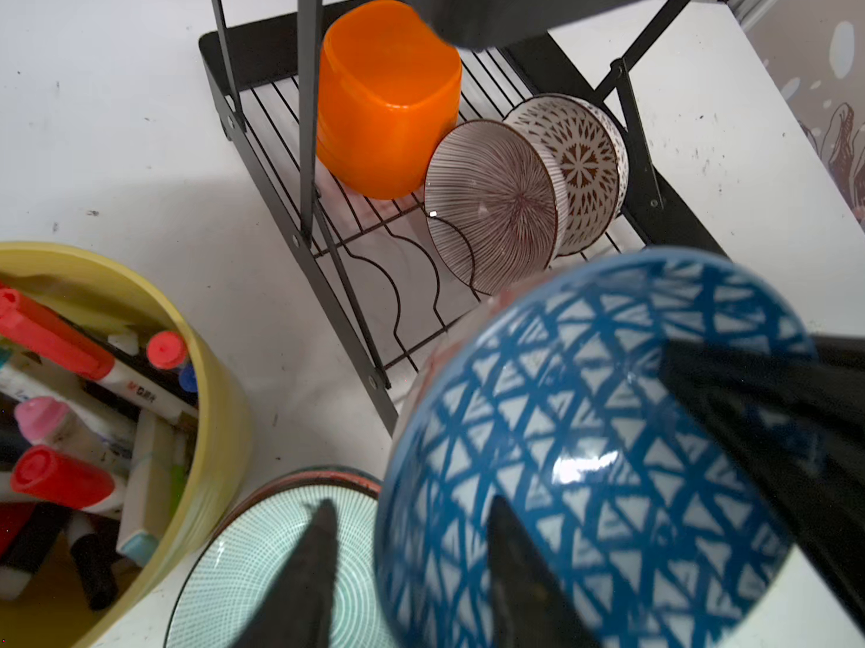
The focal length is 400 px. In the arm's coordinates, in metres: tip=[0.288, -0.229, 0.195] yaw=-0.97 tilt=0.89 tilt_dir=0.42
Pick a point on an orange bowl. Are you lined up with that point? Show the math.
Orange bowl: at (390, 81)
Where the gripper would land if lowered vertically: (406, 516)
Offset right in the picture ~ 0.008 m, after correcting for the viewing angle (in raw pixels, the point is left of the landing spot)
Offset up in the picture ~ 0.222 m
Picture right, in the arm's axes = (cos(yaw), sin(yaw)) = (cos(-0.97), sin(-0.97)) = (0.565, -0.825)
Picture up, in the arm's axes = (-sin(yaw), cos(yaw)) = (0.825, 0.565)
Move = offset right * picture right + offset up * picture up = 0.008 * (0.565, -0.825) + 0.222 * (0.825, 0.565) = (0.188, 0.119) m
New position = tip + move = (0.288, -0.229) + (0.188, 0.119) = (0.476, -0.110) m
Length of the move = sqrt(0.188**2 + 0.119**2) = 0.222 m
Lined up (within 0.02 m)? 0.222 >= 0.02, so no
